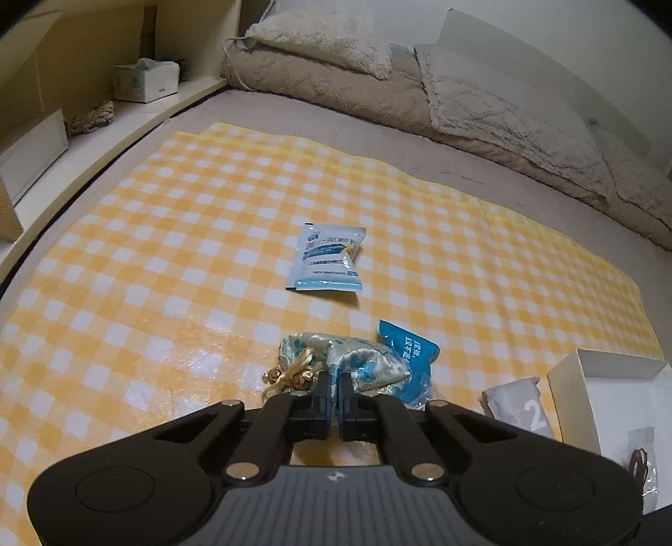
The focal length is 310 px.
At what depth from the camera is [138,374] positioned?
19.2 centimetres

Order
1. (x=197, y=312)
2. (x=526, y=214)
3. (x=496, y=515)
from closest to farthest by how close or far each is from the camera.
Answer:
(x=496, y=515)
(x=197, y=312)
(x=526, y=214)

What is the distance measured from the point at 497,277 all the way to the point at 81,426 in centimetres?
47.0

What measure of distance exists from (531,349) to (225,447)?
35.1 centimetres

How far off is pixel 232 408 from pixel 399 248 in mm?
316

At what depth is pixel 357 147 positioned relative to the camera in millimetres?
532

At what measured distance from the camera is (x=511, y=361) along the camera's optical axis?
0.297 m

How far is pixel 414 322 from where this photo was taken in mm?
303

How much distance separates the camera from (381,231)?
1.256 feet

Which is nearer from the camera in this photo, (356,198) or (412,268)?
(412,268)

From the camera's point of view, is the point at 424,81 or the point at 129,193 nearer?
the point at 129,193

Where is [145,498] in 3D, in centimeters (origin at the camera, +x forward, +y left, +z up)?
(4.5, 3.8, -3.8)

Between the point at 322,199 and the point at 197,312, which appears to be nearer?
the point at 197,312

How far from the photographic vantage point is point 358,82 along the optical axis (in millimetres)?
624

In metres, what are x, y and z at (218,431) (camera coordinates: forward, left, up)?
(0.078, 0.033, -0.034)

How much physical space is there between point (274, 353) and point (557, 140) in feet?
3.269

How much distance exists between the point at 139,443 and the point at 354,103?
0.770 meters

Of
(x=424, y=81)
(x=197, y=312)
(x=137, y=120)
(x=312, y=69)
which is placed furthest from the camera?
(x=424, y=81)

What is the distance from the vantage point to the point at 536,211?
56.3cm

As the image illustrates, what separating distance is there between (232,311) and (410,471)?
0.218m

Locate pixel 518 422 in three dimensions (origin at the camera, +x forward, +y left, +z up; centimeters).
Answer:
(22.7, -15.8, -10.1)

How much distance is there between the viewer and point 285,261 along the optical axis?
305mm

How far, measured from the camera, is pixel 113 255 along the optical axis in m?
0.244
